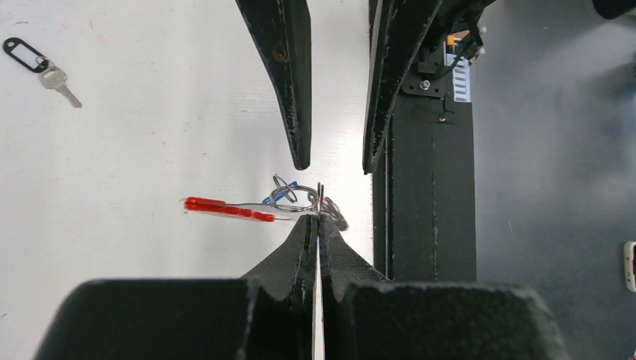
- the spot at pixel (227, 66) compared to the spot at pixel (292, 250), nearer: the spot at pixel (292, 250)
- camera range to the spot at pixel (322, 29): 43.9 centimeters
- camera depth of the spot at pixel (532, 20): 52.7 centimeters
- the spot at pixel (292, 250) to the spot at pixel (227, 66) dist: 36.6 centimeters
- depth of the spot at pixel (172, 70): 39.2 centimeters
- the spot at pixel (277, 190) camera range: 39.9 centimeters
- the spot at pixel (127, 155) depth from viewpoint: 37.1 centimeters
